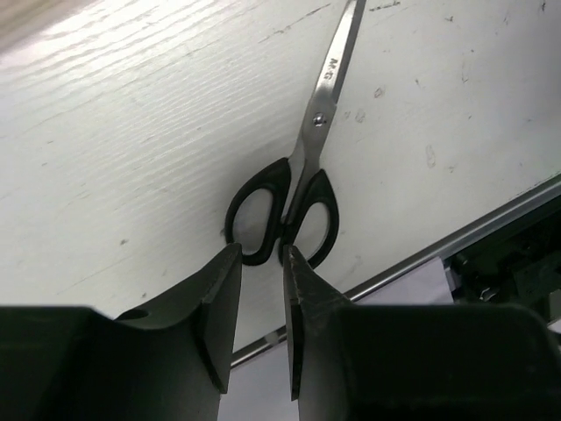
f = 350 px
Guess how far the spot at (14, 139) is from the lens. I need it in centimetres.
15.4

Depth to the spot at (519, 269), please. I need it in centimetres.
23.5

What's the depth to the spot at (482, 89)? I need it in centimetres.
19.1

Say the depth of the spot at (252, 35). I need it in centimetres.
15.8

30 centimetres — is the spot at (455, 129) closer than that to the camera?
yes

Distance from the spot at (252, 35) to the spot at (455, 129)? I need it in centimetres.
12.5

